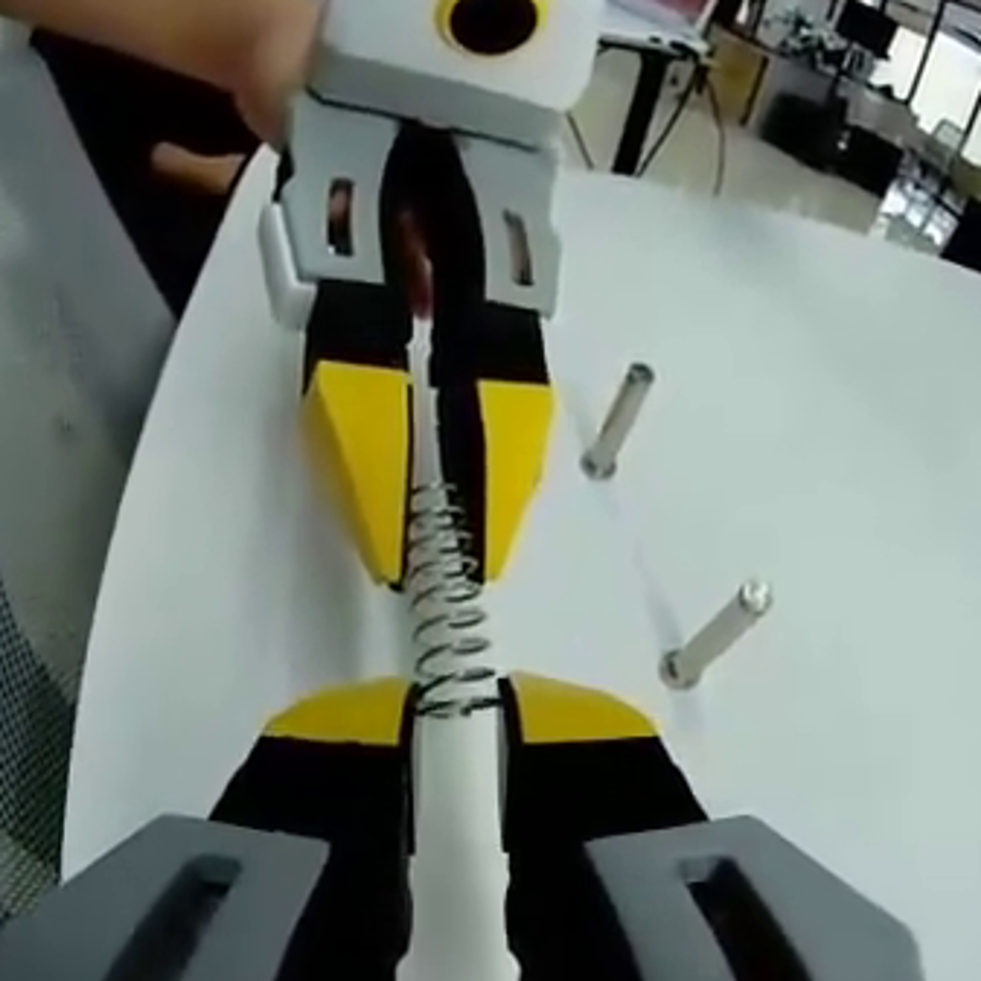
(1) What's the minimum gripper opening that fits around the small steel spring at (455, 685)?
Solution: about 0.015 m
(2) Give me the range from the camera to the small steel spring at (455, 685).
Solution: about 0.120 m
